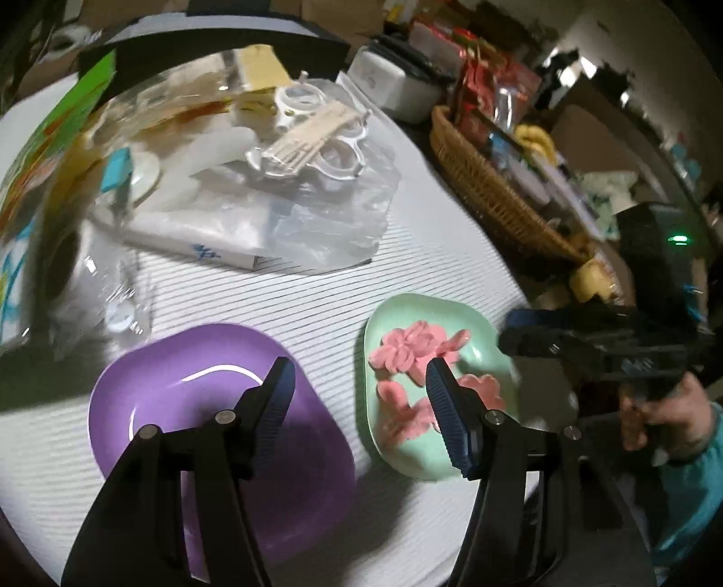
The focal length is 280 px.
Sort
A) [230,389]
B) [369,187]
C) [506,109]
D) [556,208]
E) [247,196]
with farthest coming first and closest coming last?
[506,109]
[556,208]
[369,187]
[247,196]
[230,389]

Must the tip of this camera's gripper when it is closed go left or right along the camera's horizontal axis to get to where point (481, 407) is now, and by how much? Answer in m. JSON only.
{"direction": "right", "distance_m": 0.042}

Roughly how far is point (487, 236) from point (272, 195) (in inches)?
10.51

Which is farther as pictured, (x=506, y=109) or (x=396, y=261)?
(x=506, y=109)

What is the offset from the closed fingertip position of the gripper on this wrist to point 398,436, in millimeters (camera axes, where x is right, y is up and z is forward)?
(24, -53, 23)

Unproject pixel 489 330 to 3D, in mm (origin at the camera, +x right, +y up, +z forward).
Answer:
(108, -32, 213)

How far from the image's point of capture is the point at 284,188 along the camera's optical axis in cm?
17.7

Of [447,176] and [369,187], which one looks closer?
[369,187]

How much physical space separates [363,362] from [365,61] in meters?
0.508

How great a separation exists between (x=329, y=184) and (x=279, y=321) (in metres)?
0.099

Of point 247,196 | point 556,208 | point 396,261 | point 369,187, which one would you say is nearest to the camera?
point 247,196

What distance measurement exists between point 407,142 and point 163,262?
36.3cm

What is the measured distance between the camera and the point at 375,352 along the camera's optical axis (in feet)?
0.592

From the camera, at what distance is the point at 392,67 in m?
0.342

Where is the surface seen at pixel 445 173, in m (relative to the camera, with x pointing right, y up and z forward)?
(0.119, 0.162, 0.344)

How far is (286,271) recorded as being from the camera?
0.195 metres

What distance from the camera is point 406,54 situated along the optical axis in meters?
0.341

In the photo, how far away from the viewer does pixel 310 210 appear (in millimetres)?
189

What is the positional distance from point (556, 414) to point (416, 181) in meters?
0.318

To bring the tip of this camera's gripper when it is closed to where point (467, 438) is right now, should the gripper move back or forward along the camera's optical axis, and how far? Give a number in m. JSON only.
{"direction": "back", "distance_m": 0.060}

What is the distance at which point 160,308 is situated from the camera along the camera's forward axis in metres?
0.143

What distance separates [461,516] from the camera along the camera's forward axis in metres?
0.145

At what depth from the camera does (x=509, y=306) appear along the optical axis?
0.897ft

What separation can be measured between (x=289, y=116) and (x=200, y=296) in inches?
5.66

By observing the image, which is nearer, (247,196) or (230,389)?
(230,389)

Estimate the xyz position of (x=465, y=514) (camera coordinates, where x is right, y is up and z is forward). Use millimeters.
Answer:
(79, -165, 147)

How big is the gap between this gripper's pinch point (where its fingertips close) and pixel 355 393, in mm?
49
